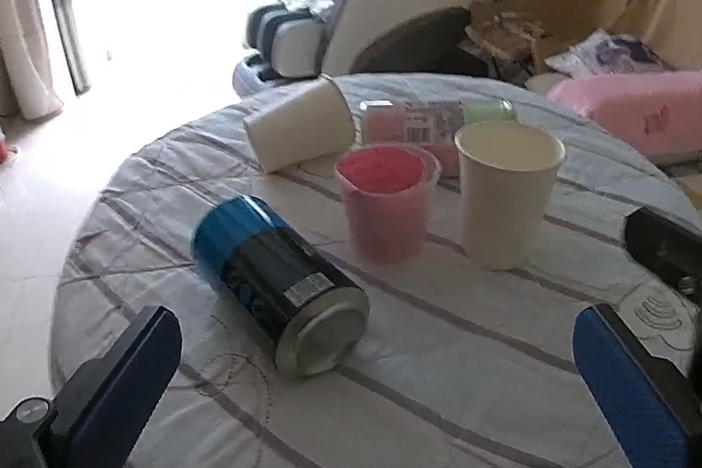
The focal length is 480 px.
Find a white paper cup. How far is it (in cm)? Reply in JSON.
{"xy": [502, 208], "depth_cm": 29.0}
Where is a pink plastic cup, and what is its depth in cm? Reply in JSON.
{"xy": [399, 218], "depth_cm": 30.7}
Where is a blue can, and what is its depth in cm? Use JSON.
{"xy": [308, 309], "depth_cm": 22.9}
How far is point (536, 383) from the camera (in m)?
0.24
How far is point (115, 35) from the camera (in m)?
2.85
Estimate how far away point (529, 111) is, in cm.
51.5
